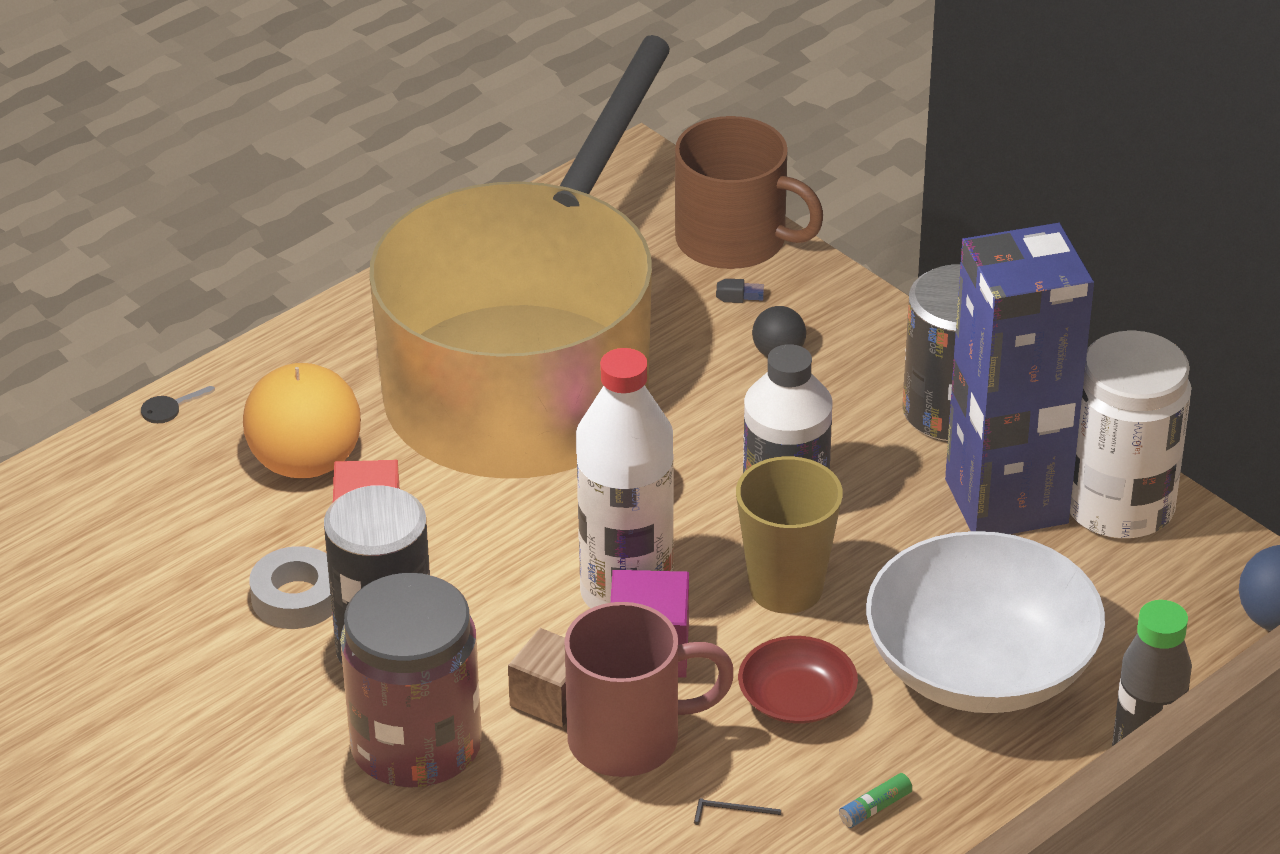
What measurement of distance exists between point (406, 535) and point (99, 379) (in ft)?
4.660

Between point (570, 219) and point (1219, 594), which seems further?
point (570, 219)

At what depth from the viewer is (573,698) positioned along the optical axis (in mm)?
2117

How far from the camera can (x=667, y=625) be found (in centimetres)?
212.2

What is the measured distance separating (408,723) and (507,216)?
1.631 feet

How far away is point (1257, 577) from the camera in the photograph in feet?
7.236

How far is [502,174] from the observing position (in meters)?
3.753

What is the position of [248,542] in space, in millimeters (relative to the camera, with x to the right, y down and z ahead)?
(-272, 80, 2309)

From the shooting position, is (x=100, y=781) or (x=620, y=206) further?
(x=620, y=206)

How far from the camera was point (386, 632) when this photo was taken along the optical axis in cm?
207.2

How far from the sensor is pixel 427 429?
7.720 ft

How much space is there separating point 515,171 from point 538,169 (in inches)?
1.03

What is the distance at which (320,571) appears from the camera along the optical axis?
2.259m

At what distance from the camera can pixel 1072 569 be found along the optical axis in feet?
7.272

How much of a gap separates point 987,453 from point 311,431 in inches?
18.37

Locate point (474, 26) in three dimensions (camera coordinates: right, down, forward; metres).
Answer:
(-0.198, -0.478, 3.977)

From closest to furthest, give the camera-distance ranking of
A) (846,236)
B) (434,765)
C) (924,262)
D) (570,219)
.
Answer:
(434,765)
(570,219)
(924,262)
(846,236)
